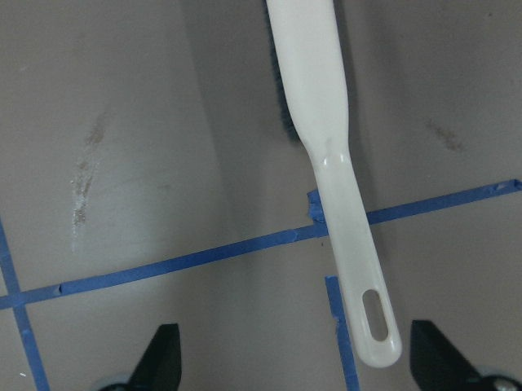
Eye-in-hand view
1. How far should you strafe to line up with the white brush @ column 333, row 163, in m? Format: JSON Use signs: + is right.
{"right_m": 0.029}
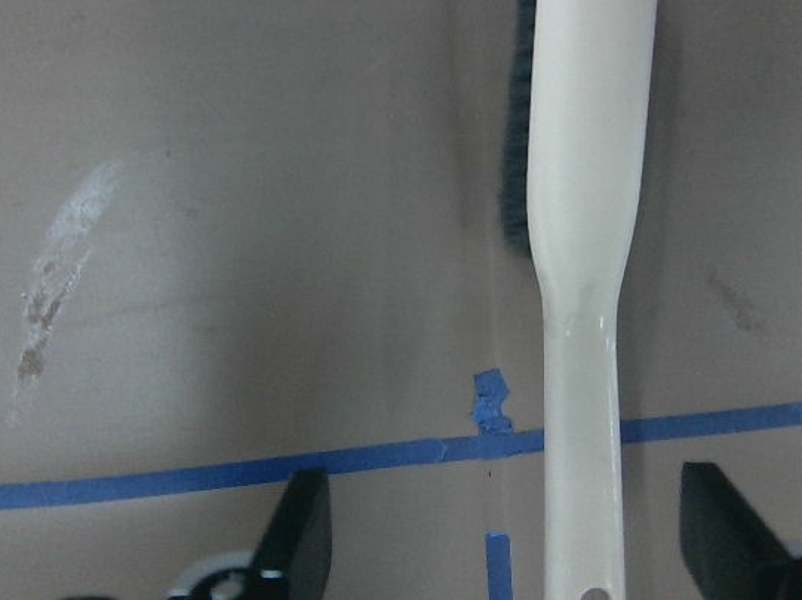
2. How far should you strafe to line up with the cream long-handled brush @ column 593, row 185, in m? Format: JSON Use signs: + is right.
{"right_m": 0.032}
